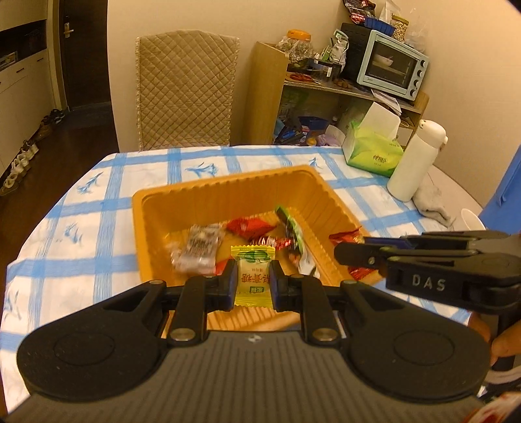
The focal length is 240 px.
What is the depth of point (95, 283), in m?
0.25
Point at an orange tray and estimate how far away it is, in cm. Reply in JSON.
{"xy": [224, 185], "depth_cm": 33.2}
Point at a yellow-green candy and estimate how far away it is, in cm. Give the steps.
Location: (252, 278)
Endpoints: (253, 245), (253, 307)
Apparent span = 307 - 245 = 62 px
True span ≈ 4.0 cm
Distance = focal length · true span / apparent span = 240 · 4.0 / 62 = 15.5 cm
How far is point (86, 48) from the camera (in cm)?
177.7
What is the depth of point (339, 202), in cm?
33.4
